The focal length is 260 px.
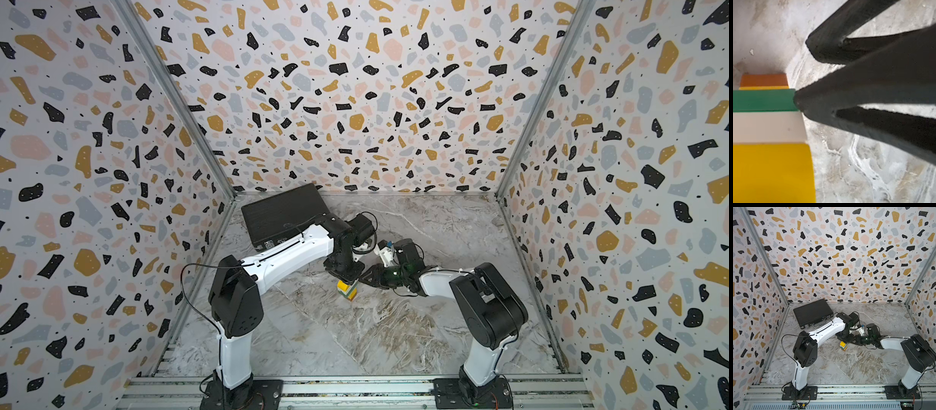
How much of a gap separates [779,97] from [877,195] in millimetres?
166

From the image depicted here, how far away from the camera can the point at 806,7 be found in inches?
6.42

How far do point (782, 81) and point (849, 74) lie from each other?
93 millimetres

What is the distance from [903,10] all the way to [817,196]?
15.5 cm

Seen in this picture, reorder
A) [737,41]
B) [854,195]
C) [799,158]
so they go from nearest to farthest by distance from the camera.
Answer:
1. [799,158]
2. [737,41]
3. [854,195]

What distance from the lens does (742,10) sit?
0.153 metres

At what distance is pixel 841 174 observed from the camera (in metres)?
0.231

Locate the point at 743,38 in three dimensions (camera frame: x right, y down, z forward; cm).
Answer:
(-5.9, -3.9, 16.1)

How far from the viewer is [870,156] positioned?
0.229 meters

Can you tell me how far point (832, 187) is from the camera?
0.773ft

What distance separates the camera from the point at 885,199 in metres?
0.254

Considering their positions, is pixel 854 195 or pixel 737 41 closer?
pixel 737 41

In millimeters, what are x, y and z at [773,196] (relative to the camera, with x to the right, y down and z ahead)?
(-19, 27, 78)

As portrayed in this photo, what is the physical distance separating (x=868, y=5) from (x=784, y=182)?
65mm

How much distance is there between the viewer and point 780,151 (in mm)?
83

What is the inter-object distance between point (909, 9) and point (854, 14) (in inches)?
3.57

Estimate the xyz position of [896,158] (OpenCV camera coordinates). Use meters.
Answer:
(0.046, 0.043, 0.235)

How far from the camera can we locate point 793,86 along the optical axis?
18.5cm

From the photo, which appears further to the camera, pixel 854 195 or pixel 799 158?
pixel 854 195

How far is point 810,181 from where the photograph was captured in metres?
0.082

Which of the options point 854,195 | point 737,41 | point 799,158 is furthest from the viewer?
point 854,195

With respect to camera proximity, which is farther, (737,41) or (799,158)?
(737,41)
